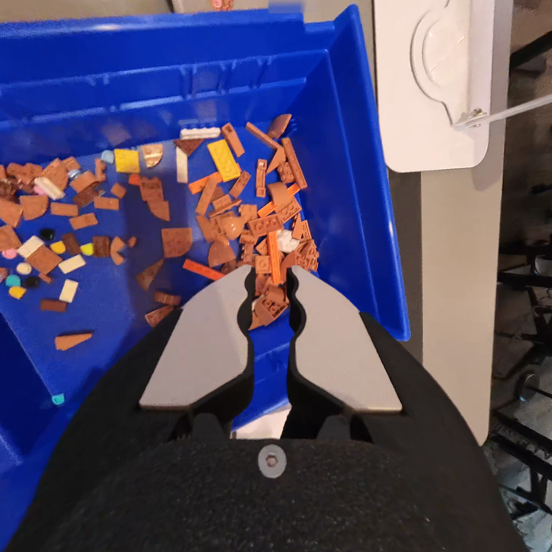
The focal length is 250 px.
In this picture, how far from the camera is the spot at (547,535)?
237 centimeters from the camera.

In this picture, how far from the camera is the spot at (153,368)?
7 centimeters from the camera.

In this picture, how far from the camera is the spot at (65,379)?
20 centimeters from the camera.

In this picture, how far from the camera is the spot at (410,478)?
5 centimeters from the camera.

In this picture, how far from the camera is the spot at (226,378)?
7 centimeters from the camera.

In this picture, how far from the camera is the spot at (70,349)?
20 centimeters from the camera.

